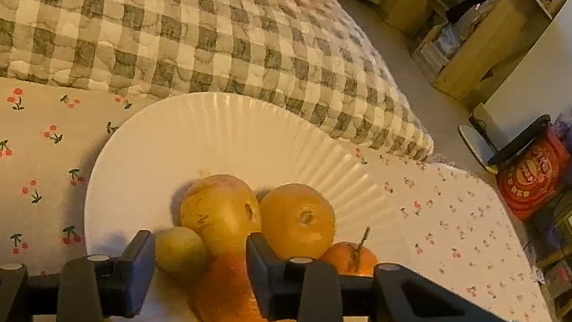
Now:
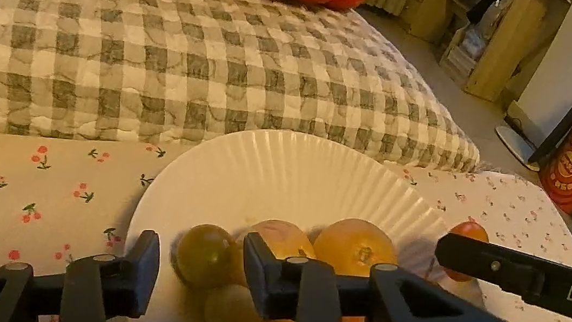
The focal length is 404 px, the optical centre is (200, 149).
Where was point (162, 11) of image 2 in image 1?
out of view
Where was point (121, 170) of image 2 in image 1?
[90, 116]
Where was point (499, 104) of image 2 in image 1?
[465, 104]
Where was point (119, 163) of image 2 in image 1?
[88, 110]
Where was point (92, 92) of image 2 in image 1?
[70, 42]
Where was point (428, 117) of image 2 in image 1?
[385, 103]
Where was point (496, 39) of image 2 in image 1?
[471, 41]
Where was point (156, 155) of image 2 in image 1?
[123, 106]
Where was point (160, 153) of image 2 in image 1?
[127, 105]
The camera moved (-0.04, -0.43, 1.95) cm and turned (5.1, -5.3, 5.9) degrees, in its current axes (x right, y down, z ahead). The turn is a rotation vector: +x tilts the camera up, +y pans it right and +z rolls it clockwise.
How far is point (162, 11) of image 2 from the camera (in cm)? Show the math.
Same point in image 1: out of view, so can't triangulate
Estimated depth ≈ 29.5 cm
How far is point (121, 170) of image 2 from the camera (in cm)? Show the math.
Same point in image 1: (90, 116)
Lens distortion: small
With the camera's turn undone = (90, 116) rotated by (-5.1, 5.3, -5.9) degrees = (129, 162)
Disparity in x = 129 - 121 = 8 px, too small to triangulate
Estimated depth ≈ 24.7 cm
